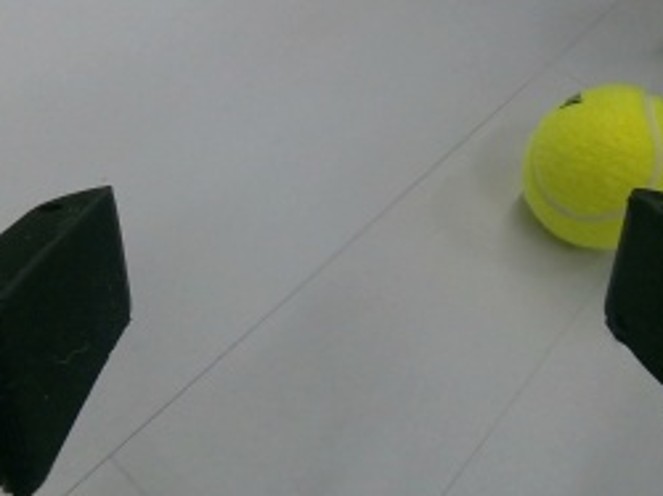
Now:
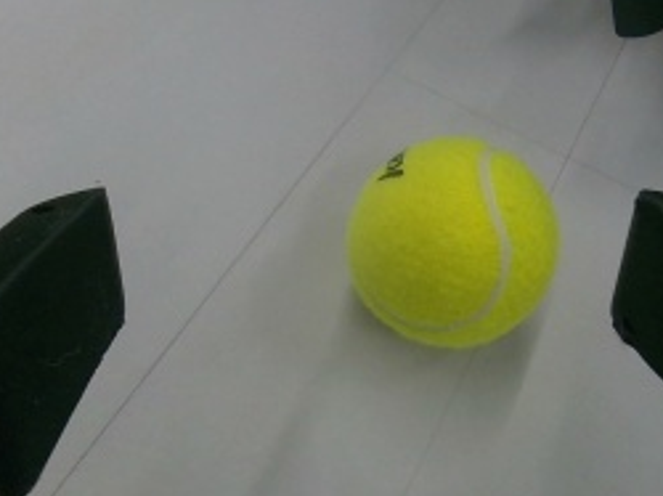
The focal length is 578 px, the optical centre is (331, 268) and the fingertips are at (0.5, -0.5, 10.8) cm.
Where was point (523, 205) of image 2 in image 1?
out of view
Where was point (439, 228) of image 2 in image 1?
[609, 133]
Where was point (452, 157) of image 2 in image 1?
[623, 91]
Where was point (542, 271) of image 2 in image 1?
out of view
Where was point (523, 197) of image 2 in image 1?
out of view
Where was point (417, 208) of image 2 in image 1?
[593, 120]
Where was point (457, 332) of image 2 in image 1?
[611, 222]
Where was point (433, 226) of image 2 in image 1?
[605, 132]
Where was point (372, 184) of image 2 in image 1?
[553, 111]
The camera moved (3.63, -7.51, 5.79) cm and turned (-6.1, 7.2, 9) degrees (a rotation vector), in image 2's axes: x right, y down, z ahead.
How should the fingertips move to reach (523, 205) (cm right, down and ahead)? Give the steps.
In image 1: out of view, so can't triangulate
Depth by eye: about 16.3 cm
Right of the camera = (x - centre x) * depth / focal length = (523 - 331) * 16.3 / 578 = 5.4 cm
Down from the camera = (y - centre y) * depth / focal length = (205 - 268) * 16.3 / 578 = -1.8 cm
From the fingertips = (right, down, depth) - fingertips = (5.4, -1.8, 16.3) - (0.5, -0.5, 10.8) = (4.9, -1.3, 5.5) cm
Between the fingers? no
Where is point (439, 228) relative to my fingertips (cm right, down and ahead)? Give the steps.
In image 1: (609, 133)
Lens distortion: small
Corrected for the turn = (609, 133) rotated by (6.1, -7.2, -9) degrees = (504, 38)
Shift in y = 38 - 228 = -190 px
Pixels from centre = 38 - 268 = -230 px
Depth = (focal length * move down - pixels from centre * move ahead) / shift = (578 * (-7.51) - (-230) * 5.79) / (-190) = (-4340.78 - (-1331.7)) / (-190) = -3009.08 / (-190) = 15.8 cm
Right of the camera = (x - centre x) * depth / focal length = (439 - 331) * 15.8 / 578 = 3.0 cm
Down from the camera = (y - centre y) * depth / focal length = (228 - 268) * 15.8 / 578 = -1.1 cm
From the fingertips = (right, down, depth) - fingertips = (3.0, -1.1, 15.8) - (0.5, -0.5, 10.8) = (2.5, -0.6, 5.0) cm
Between the fingers? no
